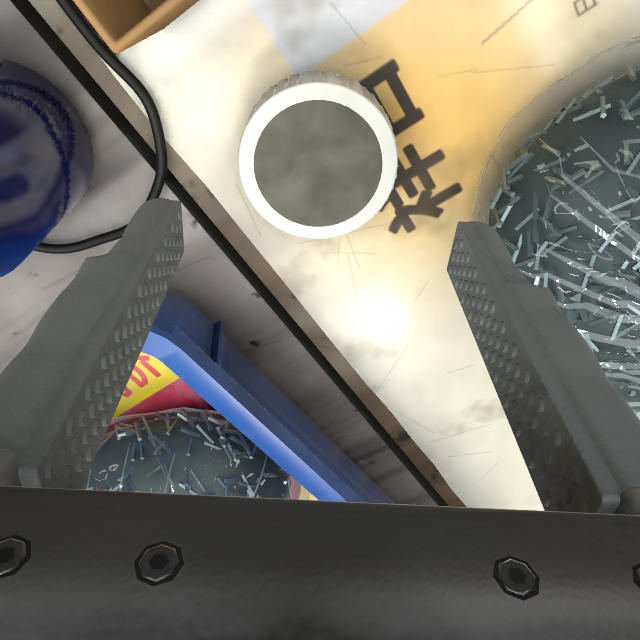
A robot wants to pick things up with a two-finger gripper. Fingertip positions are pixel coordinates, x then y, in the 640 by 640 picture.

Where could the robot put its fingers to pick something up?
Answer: [[216, 154], [419, 152]]

